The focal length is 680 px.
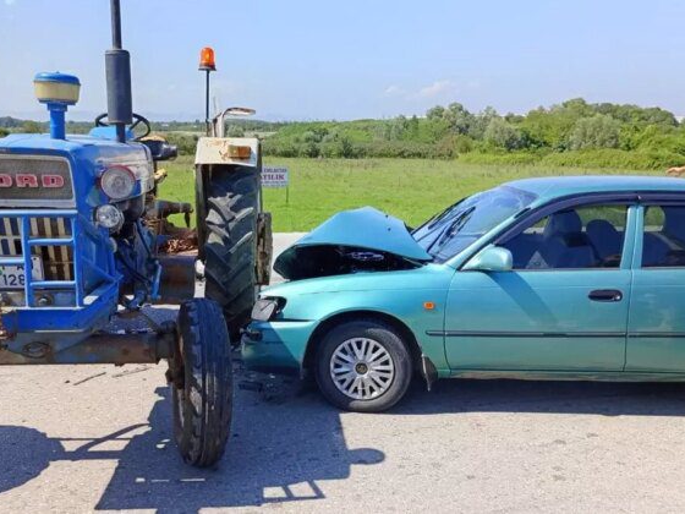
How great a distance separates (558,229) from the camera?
4598 mm

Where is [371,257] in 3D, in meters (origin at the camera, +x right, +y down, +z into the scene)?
(0.21, 0.00, 5.02)

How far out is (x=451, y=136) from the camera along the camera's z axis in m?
59.8

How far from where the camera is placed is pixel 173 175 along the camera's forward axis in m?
25.2

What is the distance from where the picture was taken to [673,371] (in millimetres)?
4419

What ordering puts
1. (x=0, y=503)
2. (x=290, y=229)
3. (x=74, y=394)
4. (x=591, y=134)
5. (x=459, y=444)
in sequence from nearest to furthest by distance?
(x=0, y=503) < (x=459, y=444) < (x=74, y=394) < (x=290, y=229) < (x=591, y=134)

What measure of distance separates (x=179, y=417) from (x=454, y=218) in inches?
106

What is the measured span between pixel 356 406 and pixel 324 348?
44 centimetres

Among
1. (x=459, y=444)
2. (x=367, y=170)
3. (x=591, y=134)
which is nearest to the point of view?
(x=459, y=444)

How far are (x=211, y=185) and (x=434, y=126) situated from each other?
6502cm

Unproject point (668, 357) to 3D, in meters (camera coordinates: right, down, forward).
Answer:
(2.08, 0.64, 4.37)

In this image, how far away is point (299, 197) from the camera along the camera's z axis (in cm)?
1973

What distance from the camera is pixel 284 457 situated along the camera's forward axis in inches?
153

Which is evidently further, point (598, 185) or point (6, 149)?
point (598, 185)

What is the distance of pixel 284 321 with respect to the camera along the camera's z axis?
450 centimetres

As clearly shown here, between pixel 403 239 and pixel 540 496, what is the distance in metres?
2.03

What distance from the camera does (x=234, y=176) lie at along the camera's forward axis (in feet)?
18.0

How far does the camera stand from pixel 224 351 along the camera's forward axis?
3529mm

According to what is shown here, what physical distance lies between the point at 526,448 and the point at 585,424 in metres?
0.59

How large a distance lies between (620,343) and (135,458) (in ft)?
10.0

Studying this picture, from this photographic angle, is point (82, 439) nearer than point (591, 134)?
Yes

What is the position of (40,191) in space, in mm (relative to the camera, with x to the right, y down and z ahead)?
(-1618, -351, 3592)
